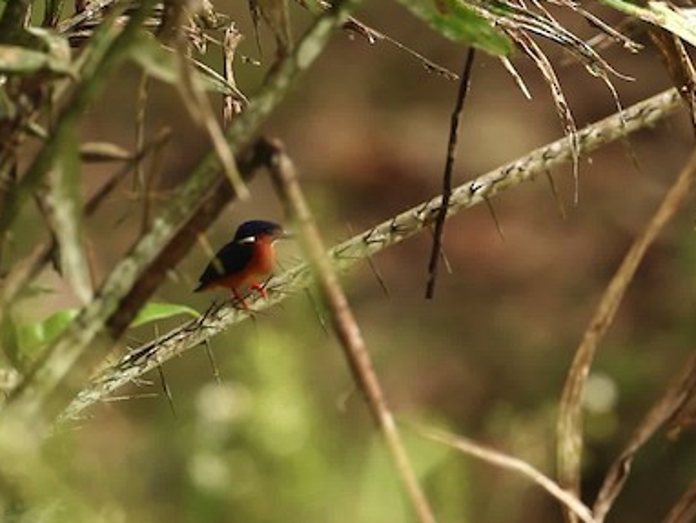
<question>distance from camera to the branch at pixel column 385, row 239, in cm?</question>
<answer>319.9cm</answer>
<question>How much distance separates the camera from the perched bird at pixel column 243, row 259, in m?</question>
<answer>3.854m</answer>
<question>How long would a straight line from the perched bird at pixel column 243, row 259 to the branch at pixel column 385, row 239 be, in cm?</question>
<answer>67.6cm</answer>
